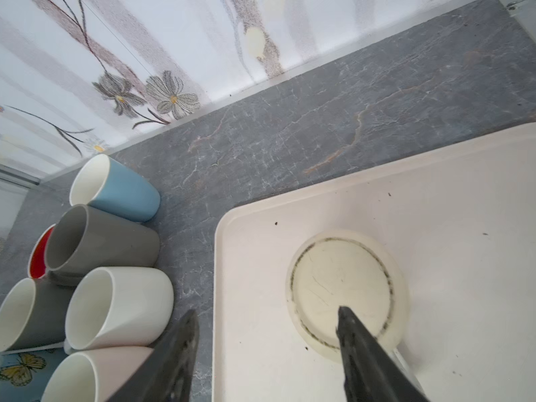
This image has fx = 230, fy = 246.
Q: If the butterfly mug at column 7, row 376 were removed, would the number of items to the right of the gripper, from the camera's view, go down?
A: no
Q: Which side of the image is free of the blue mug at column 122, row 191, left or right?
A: right
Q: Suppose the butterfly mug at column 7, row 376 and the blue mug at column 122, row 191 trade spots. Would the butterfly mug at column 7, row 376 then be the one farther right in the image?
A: yes
